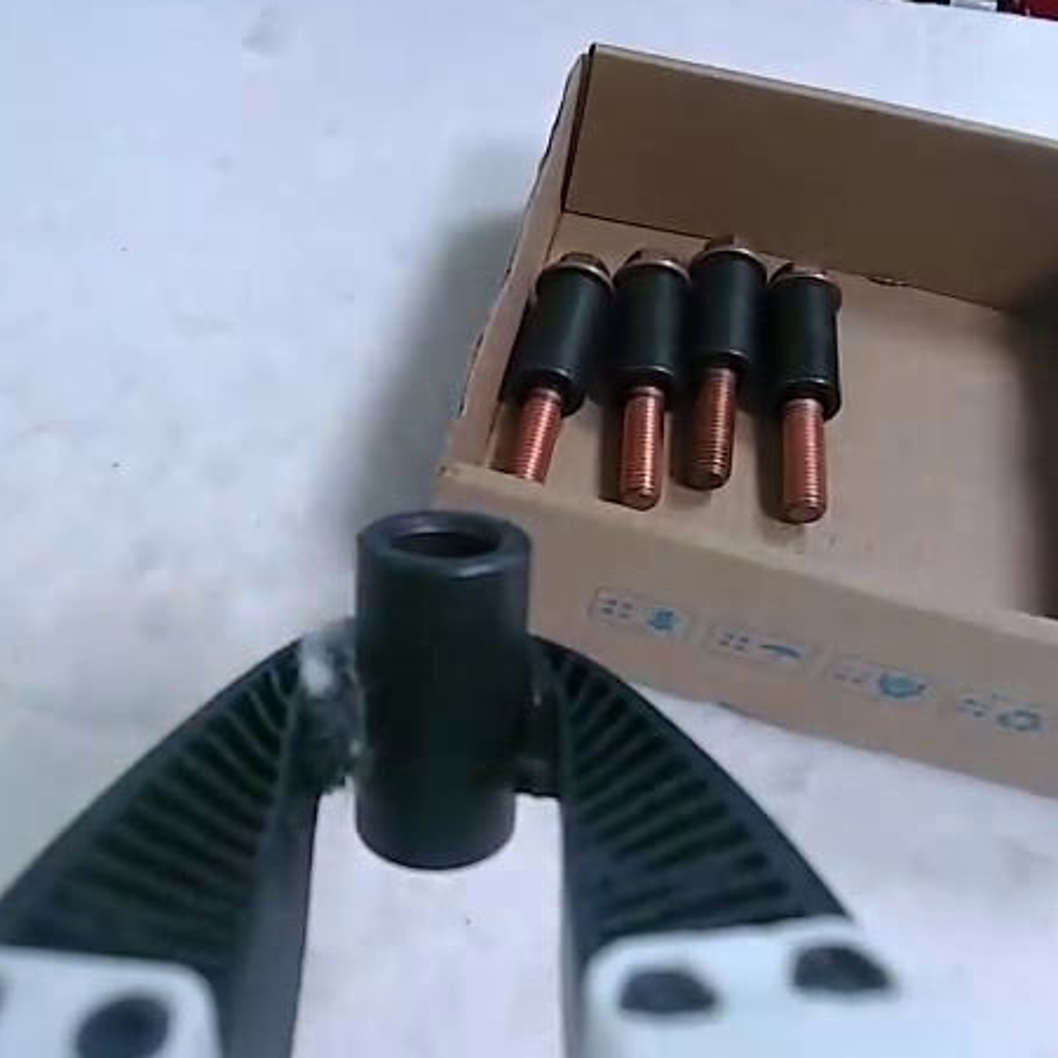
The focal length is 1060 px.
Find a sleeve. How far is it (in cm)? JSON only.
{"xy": [442, 681], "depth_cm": 11.7}
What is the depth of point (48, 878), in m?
0.089
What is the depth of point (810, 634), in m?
0.180
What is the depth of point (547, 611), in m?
0.196
